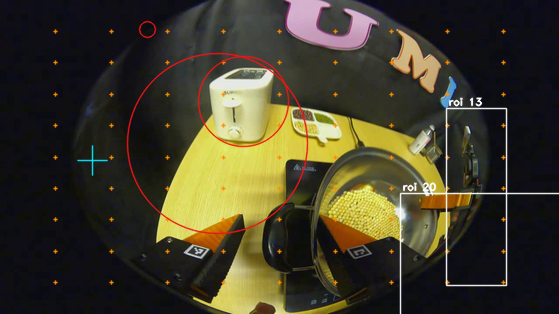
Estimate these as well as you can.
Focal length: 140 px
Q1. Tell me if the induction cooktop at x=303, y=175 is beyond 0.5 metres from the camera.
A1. no

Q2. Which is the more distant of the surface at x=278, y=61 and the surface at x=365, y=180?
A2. surface at x=278, y=61

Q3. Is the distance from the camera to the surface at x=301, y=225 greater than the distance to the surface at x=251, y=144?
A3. no

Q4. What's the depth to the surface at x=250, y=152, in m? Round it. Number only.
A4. 0.31

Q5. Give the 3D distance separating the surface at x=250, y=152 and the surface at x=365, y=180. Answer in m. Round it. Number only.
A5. 0.25

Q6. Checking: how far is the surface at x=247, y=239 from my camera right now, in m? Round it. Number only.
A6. 0.19

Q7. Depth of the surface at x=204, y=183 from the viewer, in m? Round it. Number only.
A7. 0.24

